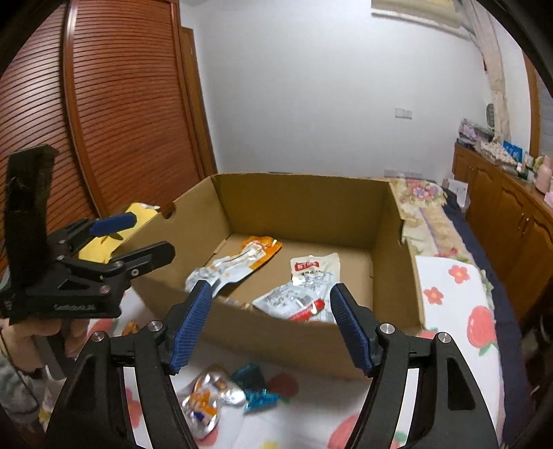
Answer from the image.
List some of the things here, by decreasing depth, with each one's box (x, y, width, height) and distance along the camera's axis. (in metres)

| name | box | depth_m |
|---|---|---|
| orange white snack pouch | [185, 236, 97, 61] | 0.336 |
| brown cardboard box | [118, 174, 305, 205] | 0.312 |
| blue foil wrapper | [230, 364, 36, 27] | 0.183 |
| blue foil wrapper | [244, 389, 36, 25] | 0.149 |

